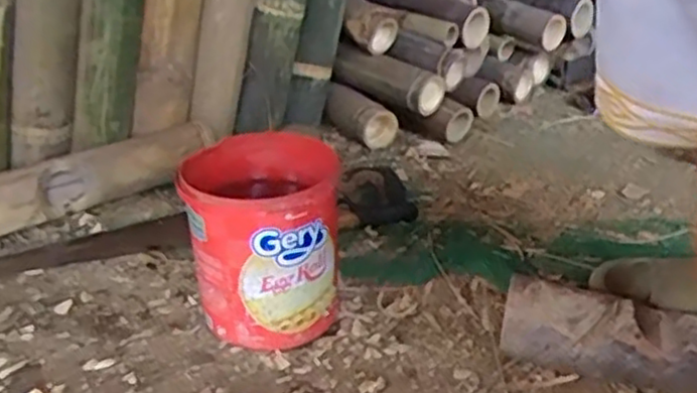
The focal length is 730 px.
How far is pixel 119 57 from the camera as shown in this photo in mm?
892

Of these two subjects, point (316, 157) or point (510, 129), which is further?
point (510, 129)

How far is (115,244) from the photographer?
0.77m

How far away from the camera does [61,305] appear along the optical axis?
2.315 ft

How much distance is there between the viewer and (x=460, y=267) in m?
0.78

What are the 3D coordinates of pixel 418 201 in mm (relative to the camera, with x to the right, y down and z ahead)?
(87, 6, 918)

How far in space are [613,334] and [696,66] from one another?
354 millimetres

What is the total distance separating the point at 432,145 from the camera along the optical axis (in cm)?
109.1

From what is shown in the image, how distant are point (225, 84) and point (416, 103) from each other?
0.27 meters

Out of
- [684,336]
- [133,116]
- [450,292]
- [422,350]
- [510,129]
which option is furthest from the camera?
[510,129]

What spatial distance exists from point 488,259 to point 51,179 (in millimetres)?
497

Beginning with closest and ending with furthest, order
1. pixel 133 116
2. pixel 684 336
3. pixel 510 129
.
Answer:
pixel 684 336
pixel 133 116
pixel 510 129

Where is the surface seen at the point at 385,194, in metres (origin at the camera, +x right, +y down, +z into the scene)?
(0.045, -0.002, 0.908)

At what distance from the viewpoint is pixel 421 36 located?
1170mm

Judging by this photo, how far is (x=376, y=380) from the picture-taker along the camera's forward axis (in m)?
0.64

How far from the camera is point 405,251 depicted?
798 mm

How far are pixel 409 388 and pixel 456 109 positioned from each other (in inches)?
21.32

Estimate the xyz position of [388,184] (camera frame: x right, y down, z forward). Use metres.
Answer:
(0.050, -0.015, 0.932)

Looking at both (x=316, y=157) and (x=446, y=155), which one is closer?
(x=316, y=157)

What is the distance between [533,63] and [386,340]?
2.541 ft

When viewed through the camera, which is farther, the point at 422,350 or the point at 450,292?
the point at 450,292

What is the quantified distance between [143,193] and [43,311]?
8.79 inches

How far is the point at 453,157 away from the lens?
1.07 meters
